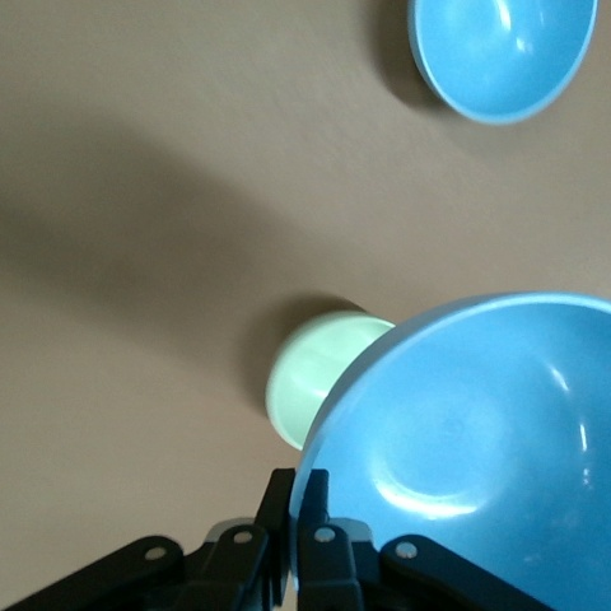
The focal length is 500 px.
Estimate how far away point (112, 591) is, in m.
0.097
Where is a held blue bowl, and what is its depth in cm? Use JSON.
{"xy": [530, 458], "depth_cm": 18.6}
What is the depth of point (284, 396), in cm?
40.6
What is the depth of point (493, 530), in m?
0.187
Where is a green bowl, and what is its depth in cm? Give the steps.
Pixel: (320, 377)
Endpoints: (272, 424), (357, 311)
Apparent size = sqrt((357 - 272)**2 + (424 - 311)**2) = 141 px
Physical size ~ 11.7 cm
Depth = focal length * physical size / apparent size = 500 * 11.7 / 141 = 41.5 cm
